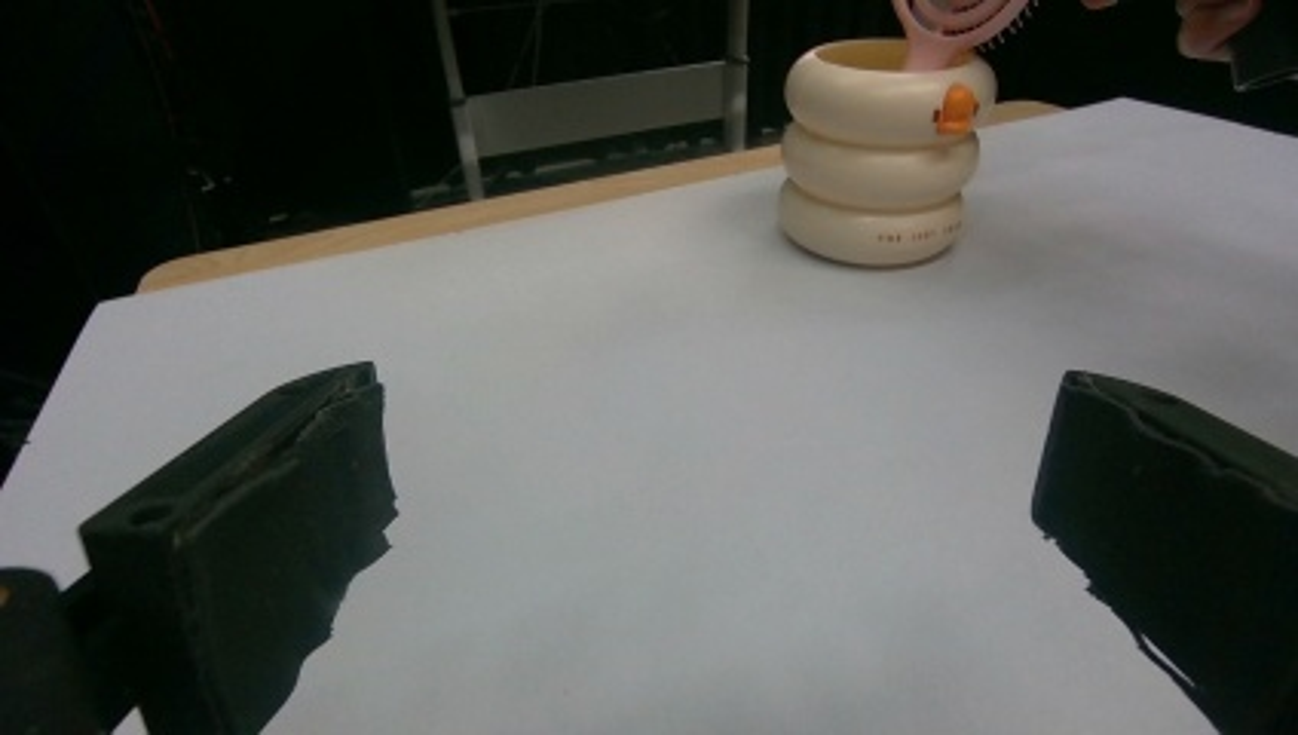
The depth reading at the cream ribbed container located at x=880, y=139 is 0.312 m.
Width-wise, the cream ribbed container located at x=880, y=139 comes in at 0.092 m.
